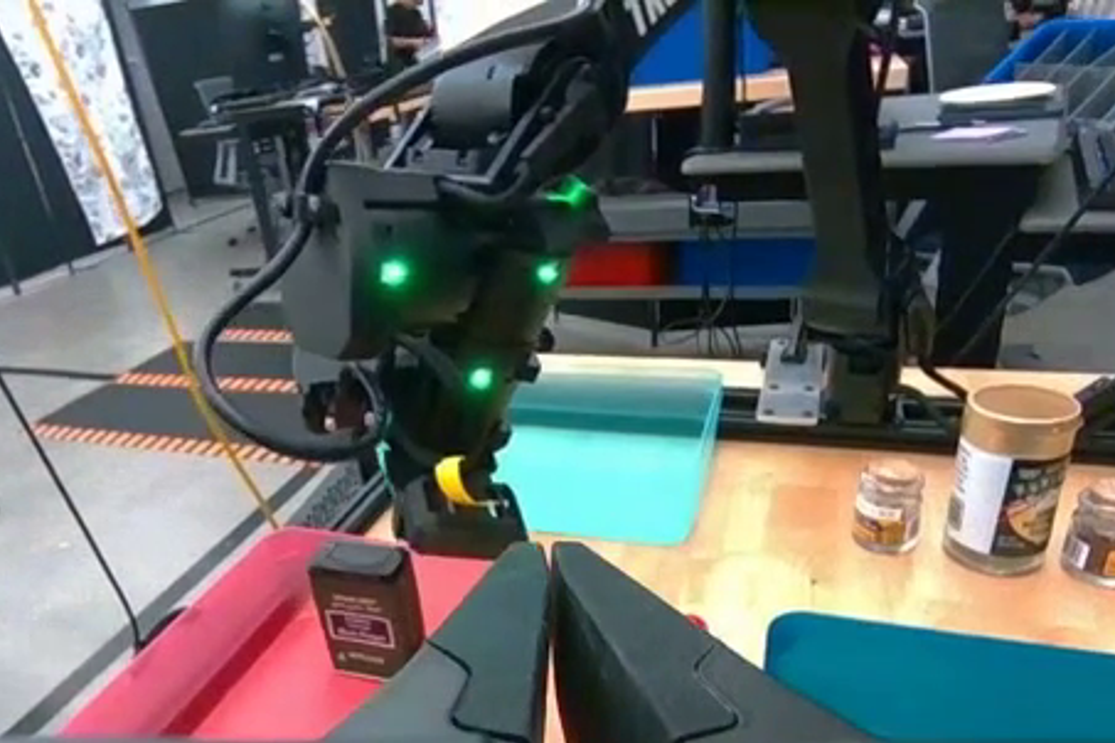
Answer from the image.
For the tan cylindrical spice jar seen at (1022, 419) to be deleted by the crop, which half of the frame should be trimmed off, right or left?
Right.
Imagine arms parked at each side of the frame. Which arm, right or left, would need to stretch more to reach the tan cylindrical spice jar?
Left.
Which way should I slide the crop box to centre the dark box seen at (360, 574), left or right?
Left.
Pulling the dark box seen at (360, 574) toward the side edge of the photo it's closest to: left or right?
Left.
